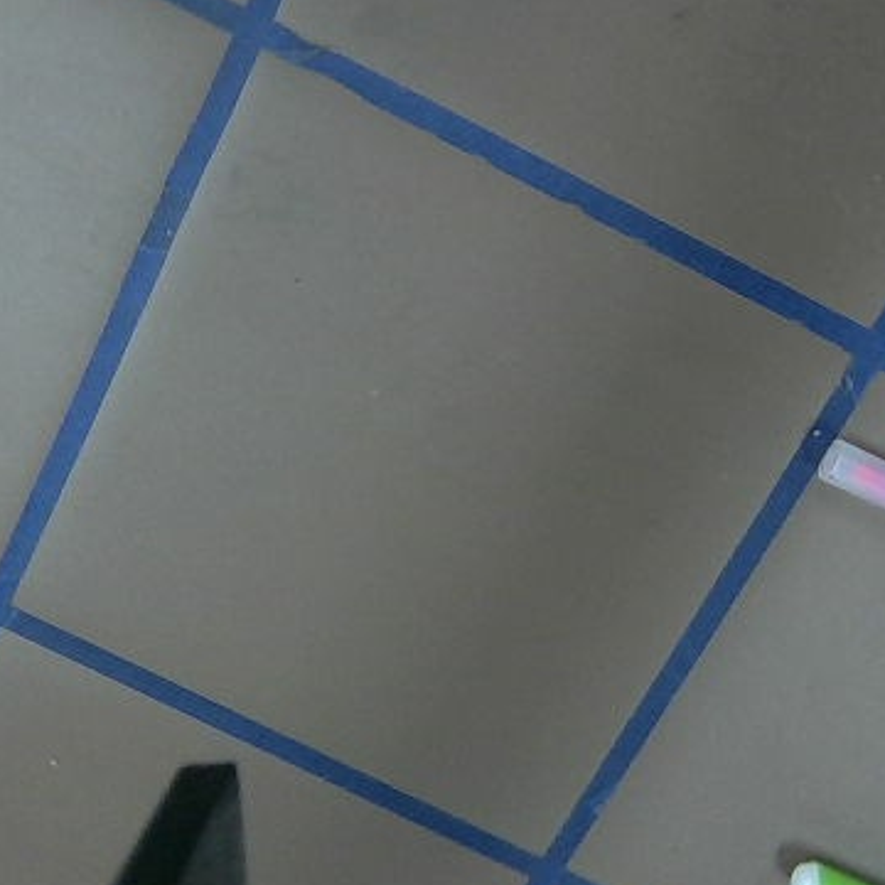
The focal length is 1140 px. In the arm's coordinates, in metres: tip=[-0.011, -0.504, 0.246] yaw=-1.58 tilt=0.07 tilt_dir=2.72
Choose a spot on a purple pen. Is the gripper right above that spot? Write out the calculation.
Purple pen: at (849, 468)
Where the gripper would land: (551, 409)
Error right in the picture ≈ 0.103 m
Error up in the picture ≈ -0.022 m
Picture right, in the arm's axes = (cos(yaw), sin(yaw)) = (cos(-1.58), sin(-1.58)) = (-0.009, -1.000)
Picture up, in the arm's axes = (-sin(yaw), cos(yaw)) = (1.000, -0.009)
Move = error right * picture right + error up * picture up = 0.103 * (-0.009, -1.000) + (-0.022) * (1.000, -0.009) = (-0.023, -0.103) m
New position = tip + move = (-0.011, -0.504) + (-0.023, -0.103) = (-0.034, -0.607) m
Distance to move = sqrt((-0.023)^2 + (-0.103)^2) = 0.106 m
Lined up (within 0.02 m)? 0.106 >= 0.02, so no
